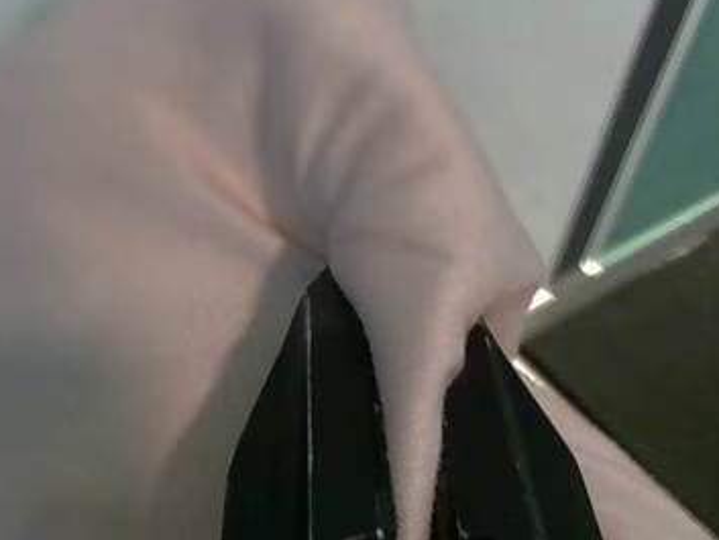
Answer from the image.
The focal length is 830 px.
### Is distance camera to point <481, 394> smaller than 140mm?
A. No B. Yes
B

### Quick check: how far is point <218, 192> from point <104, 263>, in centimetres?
2.0cm.

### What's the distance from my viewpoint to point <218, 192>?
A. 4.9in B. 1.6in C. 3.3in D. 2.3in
A

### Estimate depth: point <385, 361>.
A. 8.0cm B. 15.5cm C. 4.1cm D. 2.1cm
A

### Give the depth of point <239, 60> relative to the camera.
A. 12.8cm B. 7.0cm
A

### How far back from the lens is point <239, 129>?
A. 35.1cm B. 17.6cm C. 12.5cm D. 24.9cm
C

